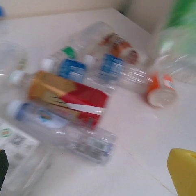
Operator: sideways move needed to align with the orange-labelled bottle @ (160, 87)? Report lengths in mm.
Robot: right 158 mm
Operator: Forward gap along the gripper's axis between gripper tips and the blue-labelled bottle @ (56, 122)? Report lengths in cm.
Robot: 17.9 cm
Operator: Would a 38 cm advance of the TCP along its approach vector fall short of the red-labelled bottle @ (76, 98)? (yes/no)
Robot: no
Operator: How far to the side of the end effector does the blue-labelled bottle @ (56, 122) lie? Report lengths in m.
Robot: left 0.055 m
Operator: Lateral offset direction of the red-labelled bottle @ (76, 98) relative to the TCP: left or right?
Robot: left
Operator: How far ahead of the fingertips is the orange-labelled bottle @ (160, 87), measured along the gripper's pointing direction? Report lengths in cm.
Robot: 24.9 cm
